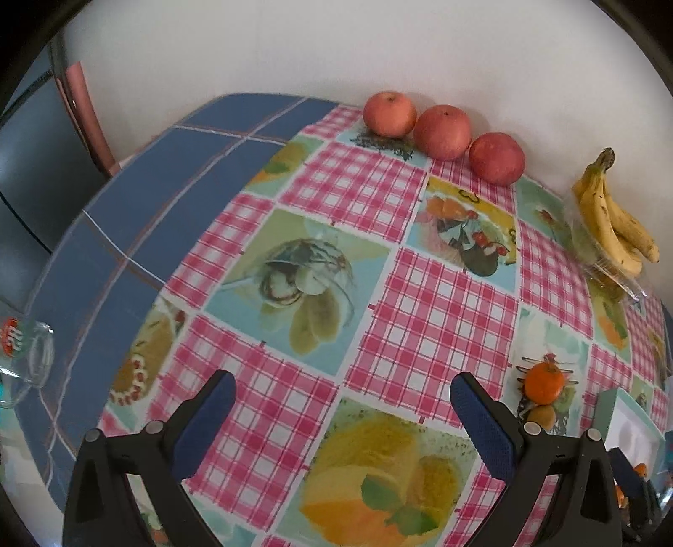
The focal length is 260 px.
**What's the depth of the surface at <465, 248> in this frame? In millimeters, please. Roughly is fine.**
around 220 millimetres

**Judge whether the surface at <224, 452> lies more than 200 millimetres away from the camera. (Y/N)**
N

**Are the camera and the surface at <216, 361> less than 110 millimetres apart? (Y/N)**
N

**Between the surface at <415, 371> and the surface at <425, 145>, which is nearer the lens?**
the surface at <415, 371>

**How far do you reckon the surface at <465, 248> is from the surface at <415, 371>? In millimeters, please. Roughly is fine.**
around 126 millimetres

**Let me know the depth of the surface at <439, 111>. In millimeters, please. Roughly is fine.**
around 244 millimetres

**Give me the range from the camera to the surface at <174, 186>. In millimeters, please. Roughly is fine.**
around 250 millimetres

